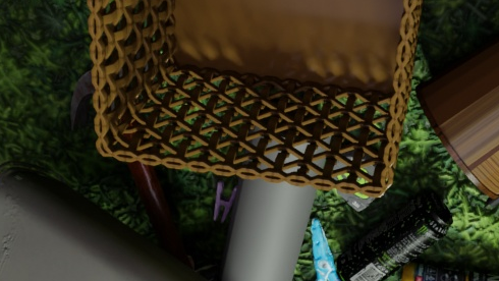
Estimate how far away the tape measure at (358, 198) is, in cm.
98.3
